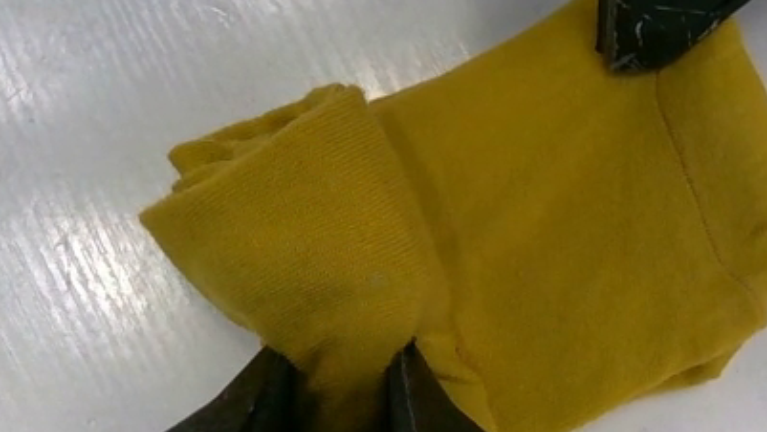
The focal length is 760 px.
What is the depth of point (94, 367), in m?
0.162
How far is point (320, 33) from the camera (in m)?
0.165
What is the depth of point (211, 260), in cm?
13.1
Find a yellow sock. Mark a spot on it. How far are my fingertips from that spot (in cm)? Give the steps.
Where the fingertips would meet: at (342, 357), depth ~ 14.9 cm
Yellow sock: at (572, 228), depth ~ 16.1 cm
Ahead = object depth - fingertip depth = 16.1 - 14.9 = 1.2 cm
Right of the fingertips ~ 4.9 cm
Down from the fingertips ~ -2.6 cm
Straight-line distance = sqrt(ahead**2 + right**2 + down**2) = sqrt(1.2**2 + 4.9**2 + (-2.6)**2) = 5.7 cm
